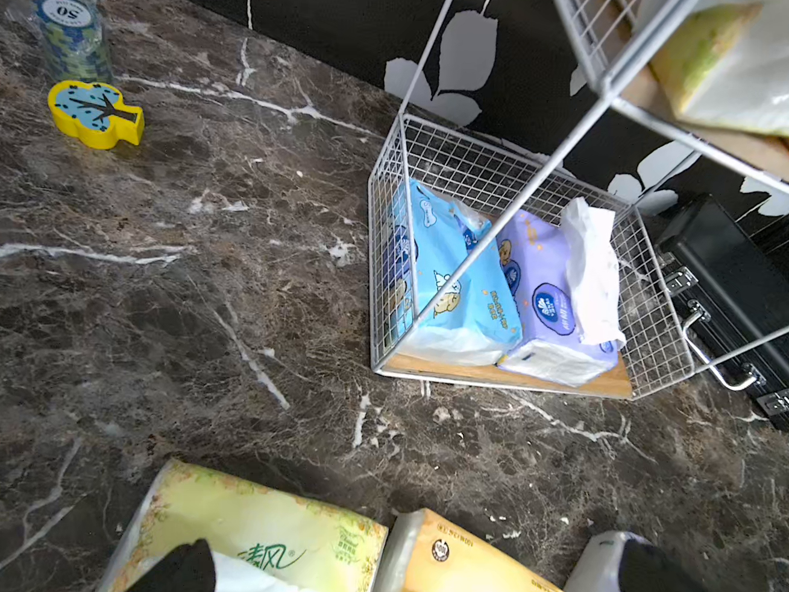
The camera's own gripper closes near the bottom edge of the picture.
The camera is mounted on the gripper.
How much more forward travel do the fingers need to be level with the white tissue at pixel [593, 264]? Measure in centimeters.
Around 27.4 centimeters
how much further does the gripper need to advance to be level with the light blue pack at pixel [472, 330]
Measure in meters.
Around 0.205 meters
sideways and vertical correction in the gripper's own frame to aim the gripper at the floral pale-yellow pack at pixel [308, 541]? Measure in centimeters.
Left by 5.9 centimeters, then down by 9.2 centimeters
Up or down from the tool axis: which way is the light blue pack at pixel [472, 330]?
Down
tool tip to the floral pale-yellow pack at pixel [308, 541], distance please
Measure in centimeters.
Around 13.3 centimeters
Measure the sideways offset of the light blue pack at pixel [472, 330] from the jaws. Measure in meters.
Right by 0.036 meters
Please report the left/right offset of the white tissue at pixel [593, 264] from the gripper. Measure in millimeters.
Right by 145 millimeters
